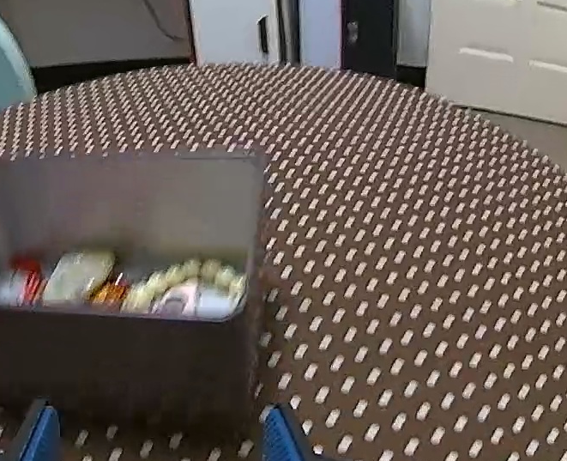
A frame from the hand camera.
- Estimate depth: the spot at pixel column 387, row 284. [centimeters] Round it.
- about 26 centimeters
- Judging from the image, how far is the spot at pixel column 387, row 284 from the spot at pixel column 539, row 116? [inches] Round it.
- about 87 inches
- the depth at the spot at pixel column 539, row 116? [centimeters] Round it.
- about 209 centimeters
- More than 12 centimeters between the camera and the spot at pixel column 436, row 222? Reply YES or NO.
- YES
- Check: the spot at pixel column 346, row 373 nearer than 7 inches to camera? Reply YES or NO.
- NO
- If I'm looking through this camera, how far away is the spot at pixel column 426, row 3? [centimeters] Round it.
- about 198 centimeters
